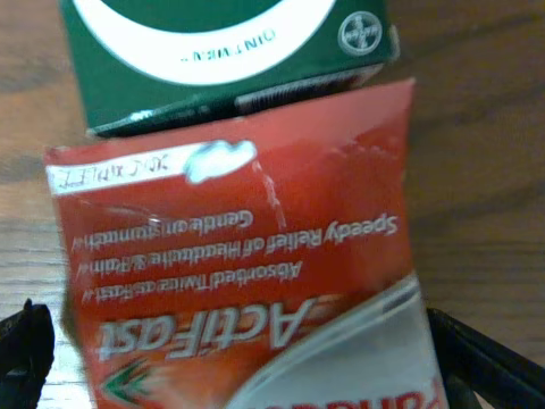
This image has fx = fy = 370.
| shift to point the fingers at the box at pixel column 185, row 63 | left by 9 mm, up by 66 mm |
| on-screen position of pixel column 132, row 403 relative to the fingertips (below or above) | below |
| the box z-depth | 71 mm |
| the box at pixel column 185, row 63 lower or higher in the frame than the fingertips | higher |
